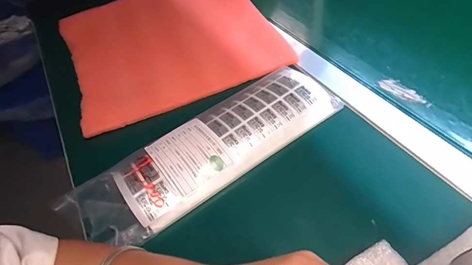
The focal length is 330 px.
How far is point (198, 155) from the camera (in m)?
0.374
